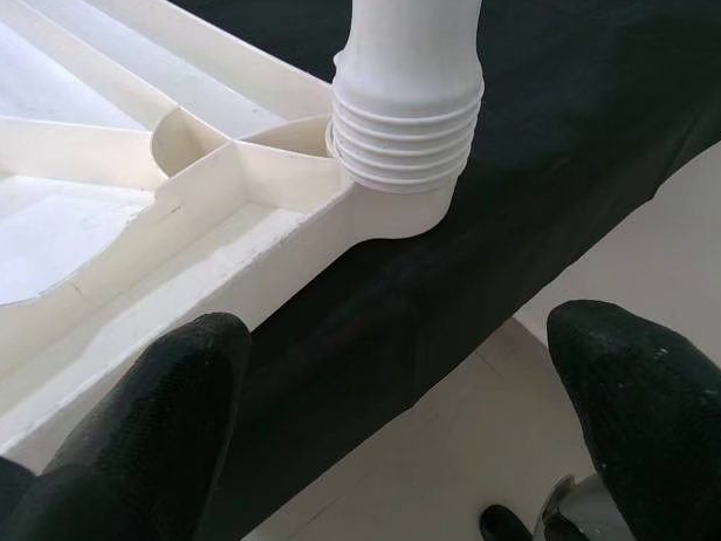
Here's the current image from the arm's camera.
Operator: Which one's further back, the spot at (59,303) or the spot at (517,173)?
Robot: The spot at (517,173)
Operator: How far away does the spot at (441,157) sit from the point where this was shot? Roughly is fine.
Robot: 18 cm
Operator: Is it more than 15 cm from the camera to the spot at (439,254)?
Robot: Yes
Operator: How far is the spot at (441,157) to the spot at (517,173)? Roughly is fine.
Robot: 10 cm
Operator: Tell me the distance from the viewpoint to the spot at (688,54). Roughly is fine.
Robot: 33 cm
